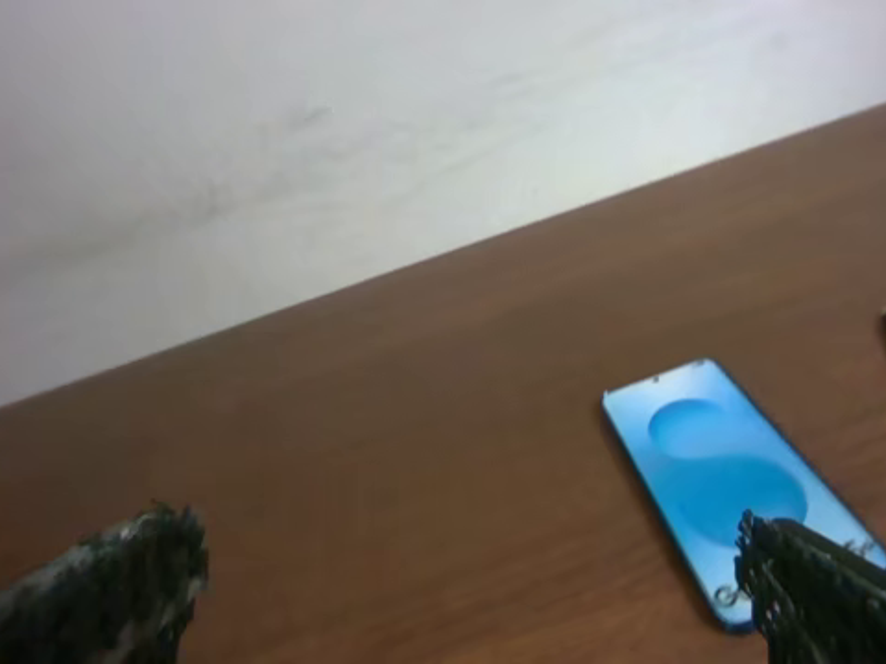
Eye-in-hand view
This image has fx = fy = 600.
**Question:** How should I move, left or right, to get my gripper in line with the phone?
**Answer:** right

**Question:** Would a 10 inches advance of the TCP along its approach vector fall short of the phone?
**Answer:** no

